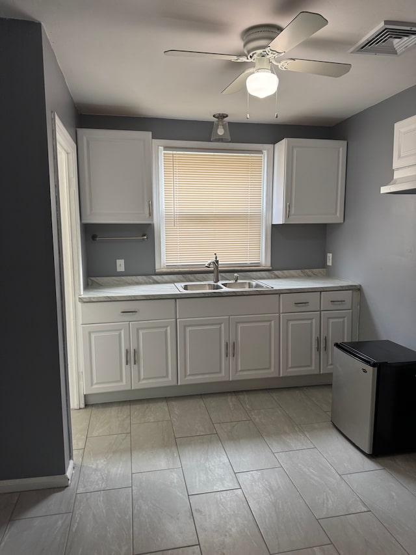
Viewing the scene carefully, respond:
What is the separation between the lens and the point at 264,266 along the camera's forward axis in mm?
3824

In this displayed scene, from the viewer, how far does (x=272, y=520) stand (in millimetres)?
1833

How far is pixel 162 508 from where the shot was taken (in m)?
1.92

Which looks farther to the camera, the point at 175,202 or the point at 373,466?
the point at 175,202

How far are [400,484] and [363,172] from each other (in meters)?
2.35

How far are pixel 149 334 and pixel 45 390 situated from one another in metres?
1.09

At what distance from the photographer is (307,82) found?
102 inches

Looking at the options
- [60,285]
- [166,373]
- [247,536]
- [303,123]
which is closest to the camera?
[247,536]

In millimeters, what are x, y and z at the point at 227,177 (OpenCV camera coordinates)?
(182, -950, 3654)

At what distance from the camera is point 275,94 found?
2.83m

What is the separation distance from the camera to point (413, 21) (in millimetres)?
1830

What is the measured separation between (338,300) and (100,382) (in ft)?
6.83

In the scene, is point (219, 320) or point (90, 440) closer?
point (90, 440)

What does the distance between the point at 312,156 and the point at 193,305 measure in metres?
1.72

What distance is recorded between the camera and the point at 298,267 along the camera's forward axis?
3.89m

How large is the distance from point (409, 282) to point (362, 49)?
1.57m

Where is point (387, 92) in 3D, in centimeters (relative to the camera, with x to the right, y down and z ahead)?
(130, -134, 279)

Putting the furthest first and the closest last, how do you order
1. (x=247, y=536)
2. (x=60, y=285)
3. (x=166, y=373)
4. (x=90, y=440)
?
1. (x=166, y=373)
2. (x=90, y=440)
3. (x=60, y=285)
4. (x=247, y=536)

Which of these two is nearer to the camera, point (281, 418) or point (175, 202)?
point (281, 418)

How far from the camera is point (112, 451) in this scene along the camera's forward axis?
2434 mm

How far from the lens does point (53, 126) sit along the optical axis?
6.67 ft

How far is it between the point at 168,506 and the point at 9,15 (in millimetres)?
2465

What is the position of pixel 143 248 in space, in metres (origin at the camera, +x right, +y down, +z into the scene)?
(-0.59, -0.26, 3.54)
